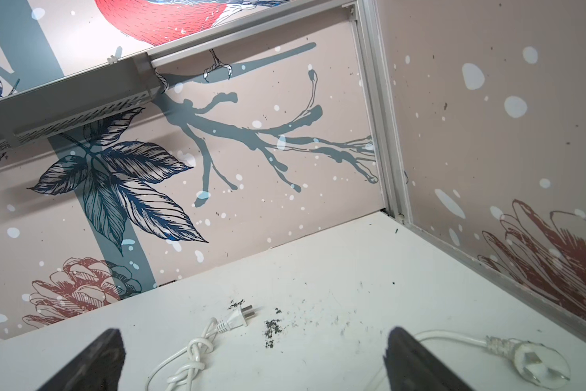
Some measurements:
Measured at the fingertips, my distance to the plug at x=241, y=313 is 318 mm.
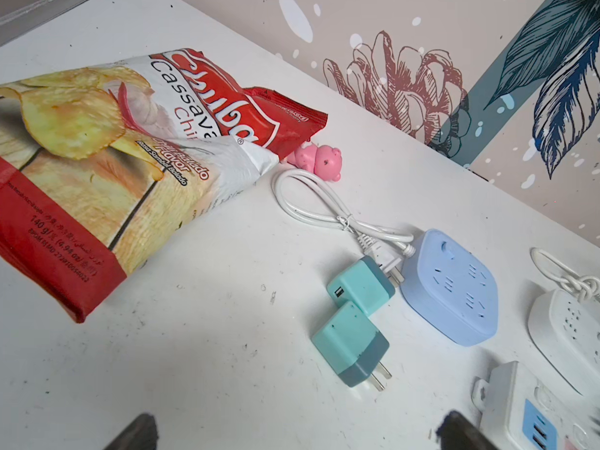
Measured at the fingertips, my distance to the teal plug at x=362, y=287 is 189 mm.
